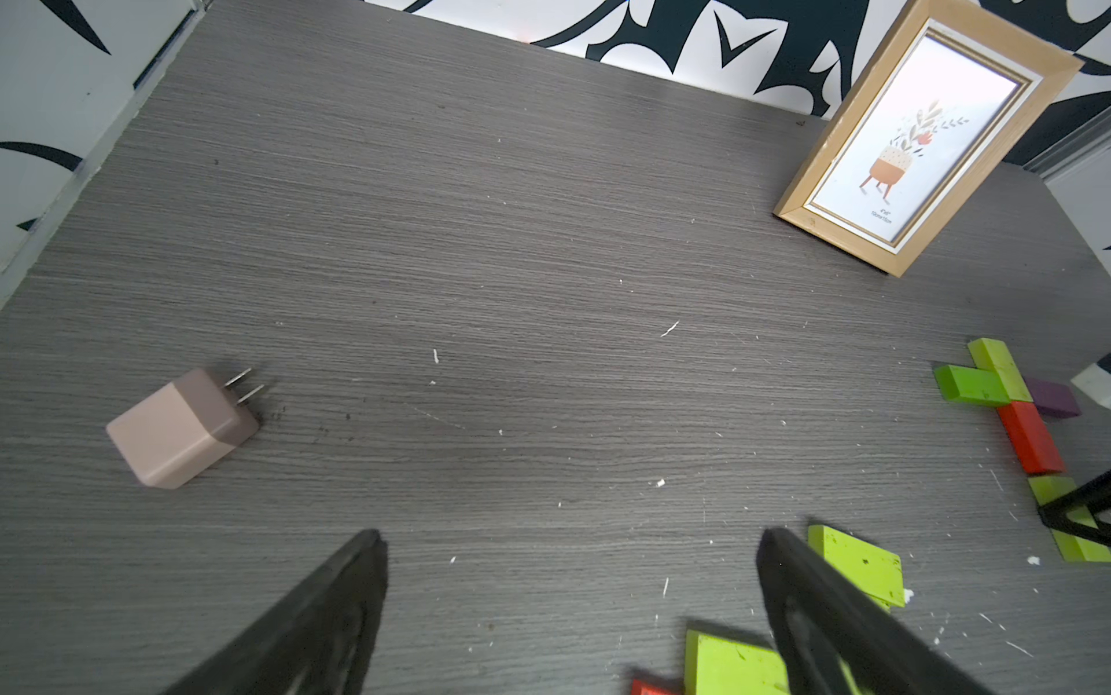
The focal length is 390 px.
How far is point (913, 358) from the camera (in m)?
0.366
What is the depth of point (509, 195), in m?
0.346
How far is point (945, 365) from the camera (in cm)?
35.9
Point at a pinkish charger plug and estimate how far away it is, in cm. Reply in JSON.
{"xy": [180, 430], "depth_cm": 19.8}
